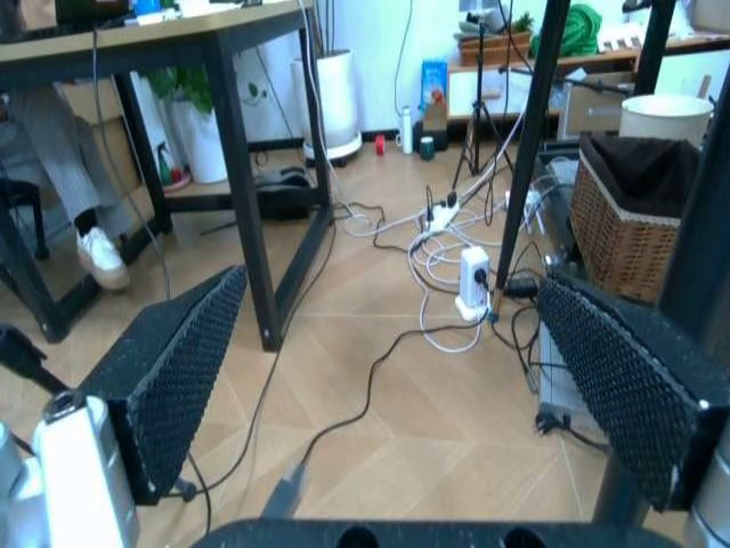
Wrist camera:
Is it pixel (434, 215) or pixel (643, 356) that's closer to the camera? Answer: pixel (643, 356)
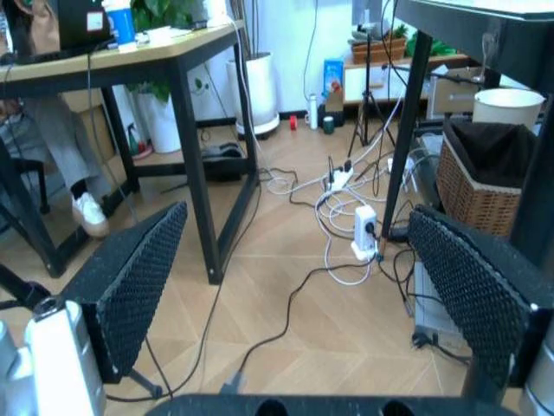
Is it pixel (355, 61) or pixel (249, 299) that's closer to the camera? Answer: pixel (249, 299)
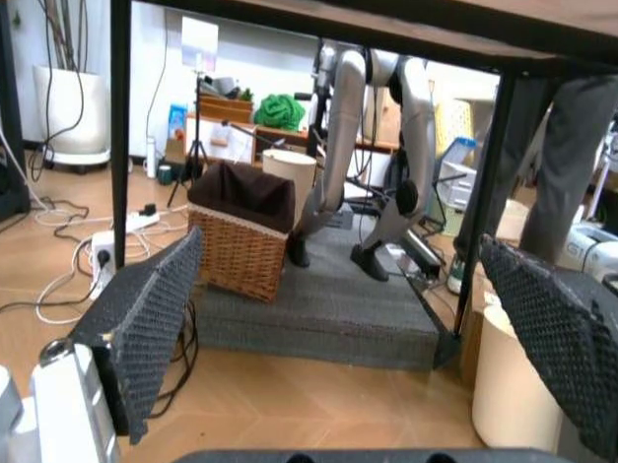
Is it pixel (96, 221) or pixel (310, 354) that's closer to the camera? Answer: pixel (310, 354)
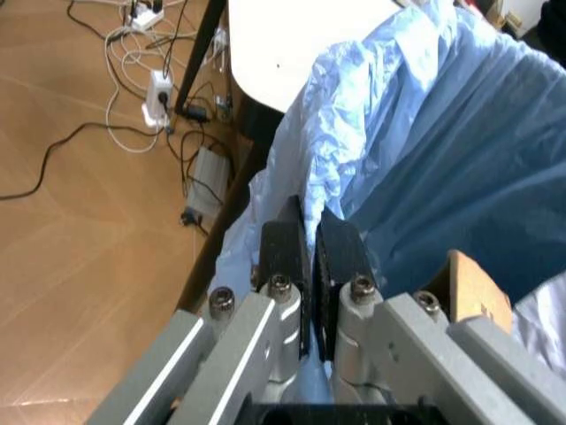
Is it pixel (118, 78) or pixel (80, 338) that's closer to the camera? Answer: pixel (80, 338)
